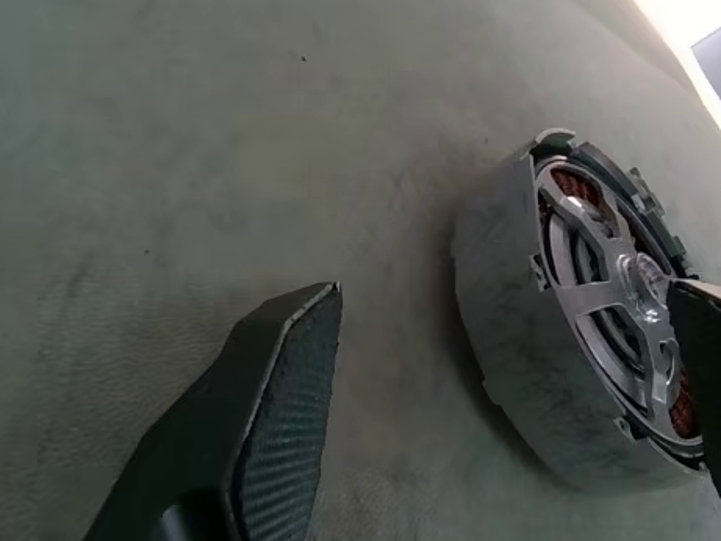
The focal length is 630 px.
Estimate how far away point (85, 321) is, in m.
0.085
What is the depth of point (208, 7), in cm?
13.3
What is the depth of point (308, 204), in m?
0.126
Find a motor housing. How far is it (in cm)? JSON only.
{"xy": [495, 324], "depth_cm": 13.5}
